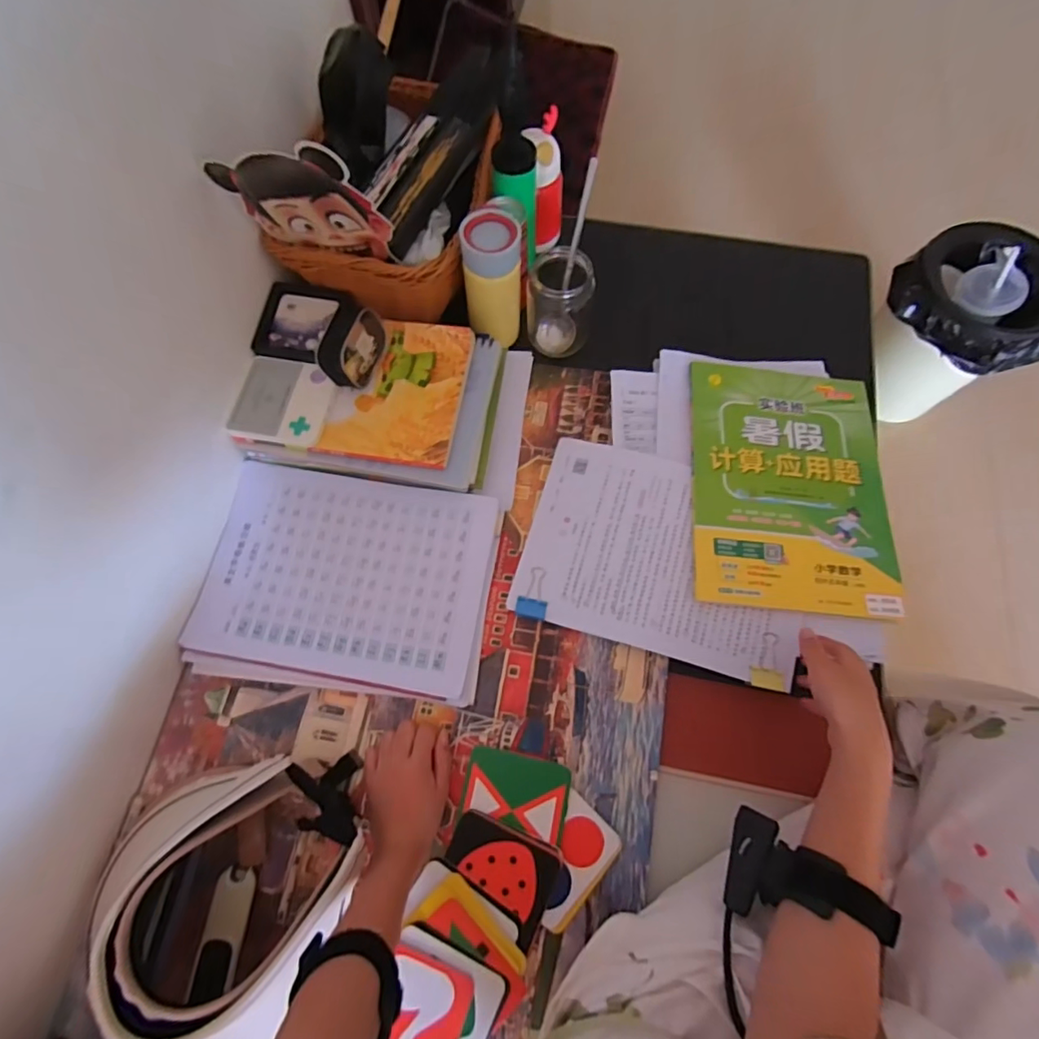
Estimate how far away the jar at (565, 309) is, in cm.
63.4
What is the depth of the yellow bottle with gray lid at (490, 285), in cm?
61.7
